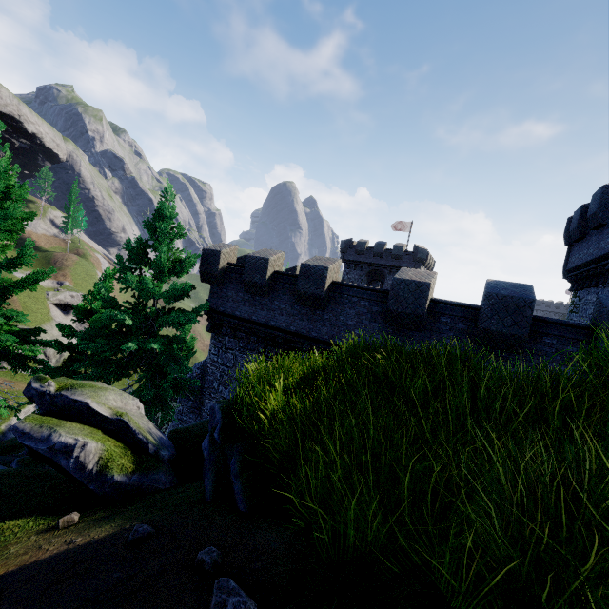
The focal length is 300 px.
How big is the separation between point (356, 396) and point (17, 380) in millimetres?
41094

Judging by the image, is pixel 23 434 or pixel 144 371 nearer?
pixel 23 434

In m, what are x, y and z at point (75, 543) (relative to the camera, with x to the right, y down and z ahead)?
(-2.48, 2.59, 3.30)

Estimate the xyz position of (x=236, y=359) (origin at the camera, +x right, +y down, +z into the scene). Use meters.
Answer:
(-3.57, 2.87, 15.98)

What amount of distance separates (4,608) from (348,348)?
16.4 feet

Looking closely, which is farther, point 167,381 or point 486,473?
point 167,381

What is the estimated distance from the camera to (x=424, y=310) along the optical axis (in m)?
10.7

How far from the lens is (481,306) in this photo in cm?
1012

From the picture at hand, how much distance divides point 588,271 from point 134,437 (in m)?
21.1

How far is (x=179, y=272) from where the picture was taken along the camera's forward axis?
14398 mm

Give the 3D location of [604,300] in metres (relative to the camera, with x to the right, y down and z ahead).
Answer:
(8.87, -0.13, 9.00)

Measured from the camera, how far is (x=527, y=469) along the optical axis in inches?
78.9

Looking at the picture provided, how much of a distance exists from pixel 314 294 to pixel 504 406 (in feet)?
31.1

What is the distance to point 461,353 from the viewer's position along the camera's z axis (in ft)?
15.5

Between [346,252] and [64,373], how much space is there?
34942 mm

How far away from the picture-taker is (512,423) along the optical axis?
3.23m

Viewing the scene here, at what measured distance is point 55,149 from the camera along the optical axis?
7838 centimetres

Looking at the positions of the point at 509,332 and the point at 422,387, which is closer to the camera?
the point at 422,387

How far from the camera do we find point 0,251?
1126cm

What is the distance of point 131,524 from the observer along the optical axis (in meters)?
3.47

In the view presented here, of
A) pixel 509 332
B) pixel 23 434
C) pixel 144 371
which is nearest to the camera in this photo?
pixel 23 434

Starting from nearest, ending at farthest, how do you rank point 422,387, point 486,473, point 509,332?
point 486,473, point 422,387, point 509,332

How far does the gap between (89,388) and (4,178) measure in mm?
9492
